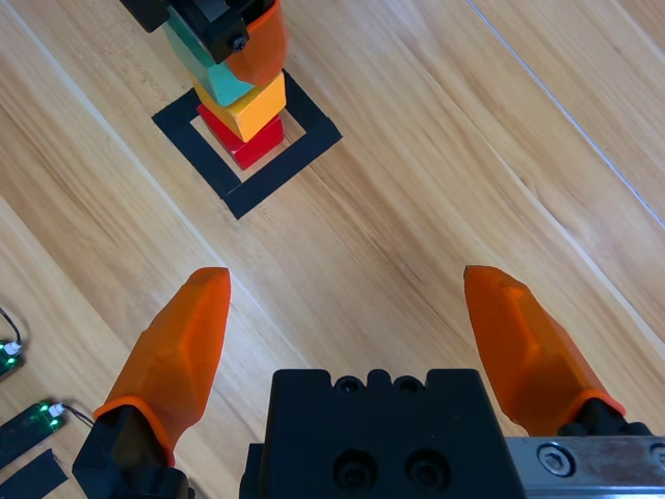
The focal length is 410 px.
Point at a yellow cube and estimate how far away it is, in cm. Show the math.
Location: (253, 111)
Opposite edges: (208, 108), (284, 107)
Size in pixels = sqrt((284 - 208)^2 + (108 - 107)^2) = 76 px
Real size ≈ 4.6 cm
Depth = focal length * real size / size in pixels = 410 * 4.6 / 76 = 24.8 cm
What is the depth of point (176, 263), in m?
0.296
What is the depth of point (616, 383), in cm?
31.1
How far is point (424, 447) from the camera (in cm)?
6.8
